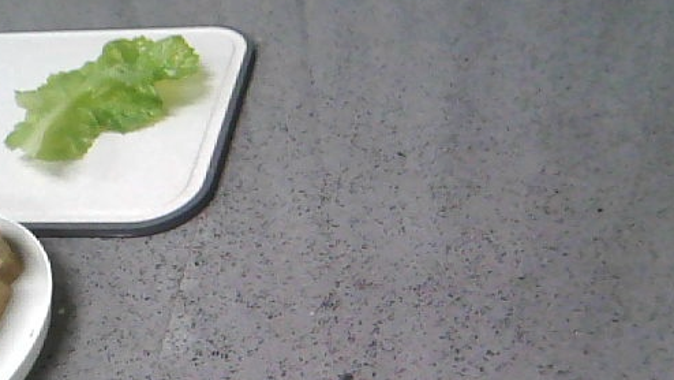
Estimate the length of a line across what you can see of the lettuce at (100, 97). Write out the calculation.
Real size ~ 14.5 cm
Endpoints: (7, 144), (194, 50)
Size in pixels = sqrt((194 - 7)**2 + (144 - 50)**2) = 209 px
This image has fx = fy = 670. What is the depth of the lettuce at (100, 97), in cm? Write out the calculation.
Distance = focal length * real size / size in pixels = 670 * 14.5 / 209 = 46.5 cm
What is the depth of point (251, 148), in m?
0.453
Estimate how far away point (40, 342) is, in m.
0.337
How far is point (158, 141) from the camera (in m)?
0.456
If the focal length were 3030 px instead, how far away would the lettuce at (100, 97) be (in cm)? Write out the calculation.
Distance = focal length * real size / size in pixels = 3030 * 14.5 / 209 = 210.2 cm
